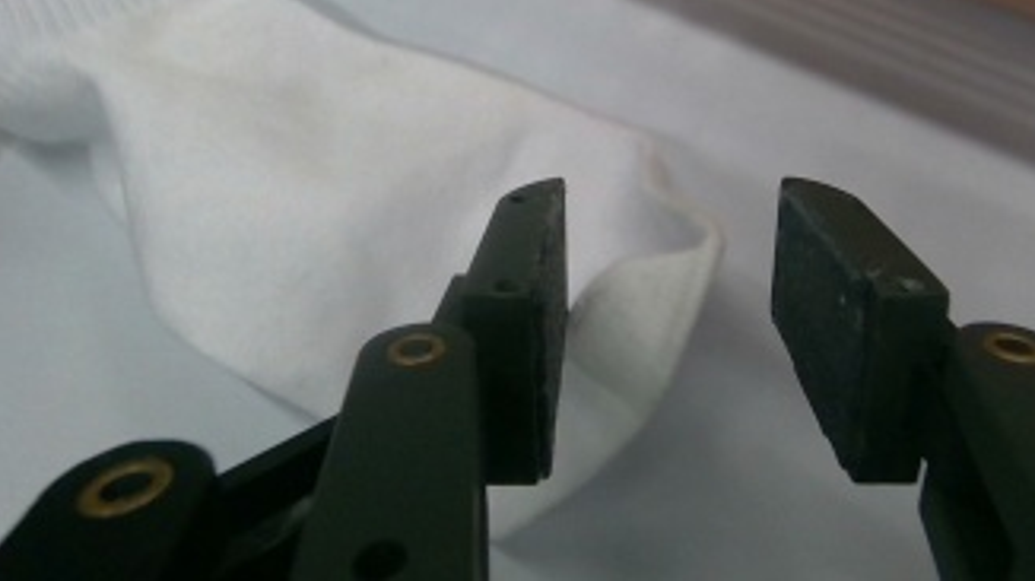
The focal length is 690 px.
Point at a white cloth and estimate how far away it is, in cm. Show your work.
Location: (309, 153)
Endpoints: (172, 326), (349, 32)
Span in pixels = sqrt((349 - 172)**2 + (326 - 32)**2) = 343 px
Physical span ~ 7.4 cm
Distance = focal length * physical span / span in pixels = 690 * 7.4 / 343 = 14.9 cm
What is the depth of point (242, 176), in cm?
12.9
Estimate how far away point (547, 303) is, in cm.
7.7
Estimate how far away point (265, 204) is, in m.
0.127
